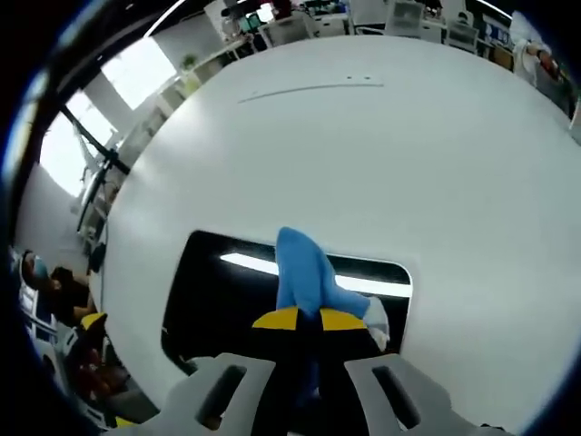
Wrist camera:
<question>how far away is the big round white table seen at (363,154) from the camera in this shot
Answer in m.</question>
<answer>It's 0.186 m away.</answer>
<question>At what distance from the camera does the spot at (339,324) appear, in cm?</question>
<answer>Depth: 8.6 cm.</answer>
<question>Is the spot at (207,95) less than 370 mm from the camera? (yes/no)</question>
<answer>No.</answer>
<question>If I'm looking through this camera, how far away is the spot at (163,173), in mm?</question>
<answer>Roughly 313 mm from the viewpoint.</answer>
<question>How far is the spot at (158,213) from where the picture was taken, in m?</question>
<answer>Around 0.256 m.</answer>
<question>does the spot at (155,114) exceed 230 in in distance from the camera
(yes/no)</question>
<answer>No.</answer>
